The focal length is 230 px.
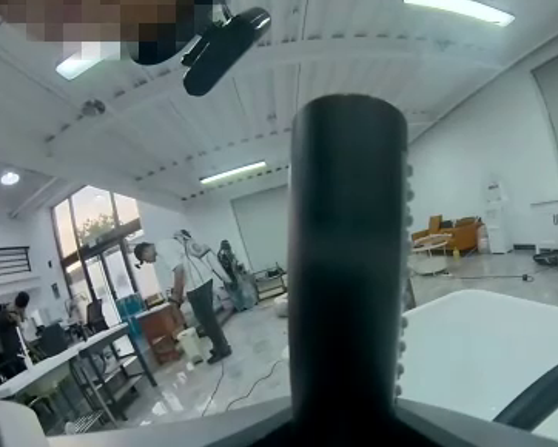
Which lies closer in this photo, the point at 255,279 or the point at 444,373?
the point at 444,373

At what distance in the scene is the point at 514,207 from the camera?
2438 millimetres

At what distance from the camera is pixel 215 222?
240.59 inches

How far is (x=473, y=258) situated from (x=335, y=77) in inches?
132.13

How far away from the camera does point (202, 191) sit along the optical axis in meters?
6.008

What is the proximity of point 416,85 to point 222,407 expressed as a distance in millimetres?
4617

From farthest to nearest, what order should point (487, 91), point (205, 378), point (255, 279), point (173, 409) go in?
point (255, 279) → point (487, 91) → point (205, 378) → point (173, 409)

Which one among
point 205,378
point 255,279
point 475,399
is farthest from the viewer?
point 255,279

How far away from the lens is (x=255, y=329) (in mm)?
3290

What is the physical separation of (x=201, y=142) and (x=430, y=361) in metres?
4.000

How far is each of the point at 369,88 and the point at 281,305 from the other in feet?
11.414

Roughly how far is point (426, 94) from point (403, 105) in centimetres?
45.1

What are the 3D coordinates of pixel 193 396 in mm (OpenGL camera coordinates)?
(-877, -1476, -1784)

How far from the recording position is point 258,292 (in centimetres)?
566.4

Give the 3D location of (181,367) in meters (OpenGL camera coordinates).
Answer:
(-1.352, -1.717, -2.654)

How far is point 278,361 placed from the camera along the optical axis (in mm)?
1948

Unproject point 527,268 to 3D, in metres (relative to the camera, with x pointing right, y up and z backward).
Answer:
(2.796, -0.350, -1.671)

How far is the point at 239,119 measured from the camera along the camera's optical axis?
11.269 feet

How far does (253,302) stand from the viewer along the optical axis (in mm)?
5233

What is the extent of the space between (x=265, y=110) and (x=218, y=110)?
65.1cm

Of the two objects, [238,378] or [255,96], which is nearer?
[238,378]

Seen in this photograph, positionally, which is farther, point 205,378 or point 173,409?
point 205,378

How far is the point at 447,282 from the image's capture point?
90.29 inches
